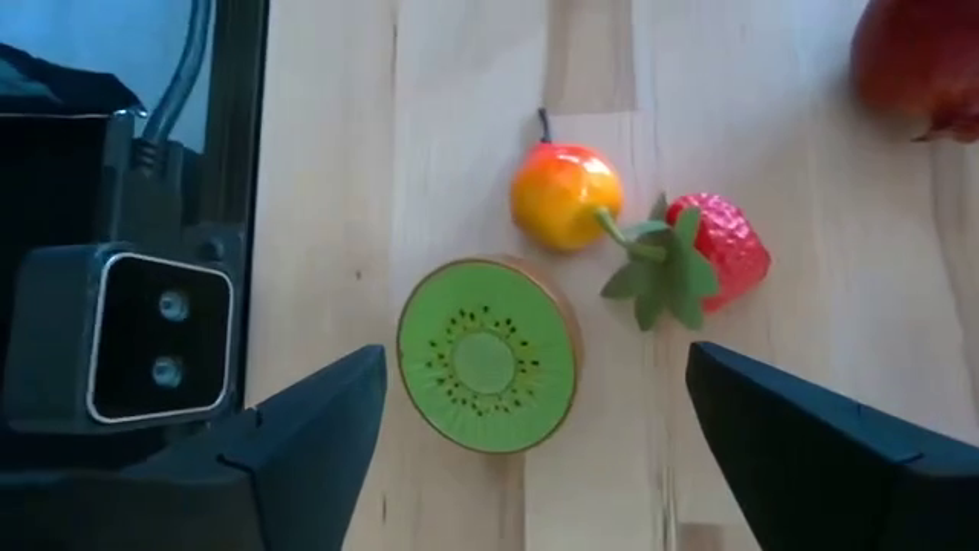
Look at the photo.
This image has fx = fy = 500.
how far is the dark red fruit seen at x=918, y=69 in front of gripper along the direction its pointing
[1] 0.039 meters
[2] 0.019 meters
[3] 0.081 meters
[1] 0.039 meters
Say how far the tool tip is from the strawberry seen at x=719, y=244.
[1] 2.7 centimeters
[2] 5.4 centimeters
[2] 5.4 centimeters
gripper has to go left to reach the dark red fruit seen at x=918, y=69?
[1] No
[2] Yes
[1] No
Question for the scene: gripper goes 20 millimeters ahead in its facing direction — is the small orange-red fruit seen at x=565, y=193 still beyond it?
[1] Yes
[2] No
[1] Yes
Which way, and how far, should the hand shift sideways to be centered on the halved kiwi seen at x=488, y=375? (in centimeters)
1.3 centimeters left
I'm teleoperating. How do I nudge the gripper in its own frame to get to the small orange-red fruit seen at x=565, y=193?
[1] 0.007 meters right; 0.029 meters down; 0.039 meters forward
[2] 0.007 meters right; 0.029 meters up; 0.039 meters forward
[2] 0.007 meters right; 0.029 meters up; 0.039 meters forward
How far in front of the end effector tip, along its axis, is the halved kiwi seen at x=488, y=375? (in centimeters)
1.2 centimeters
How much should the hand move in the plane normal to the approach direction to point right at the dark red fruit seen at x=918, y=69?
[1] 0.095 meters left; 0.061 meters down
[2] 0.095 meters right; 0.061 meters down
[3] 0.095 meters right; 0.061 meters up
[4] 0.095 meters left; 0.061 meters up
[3] 0.095 meters right; 0.061 meters up
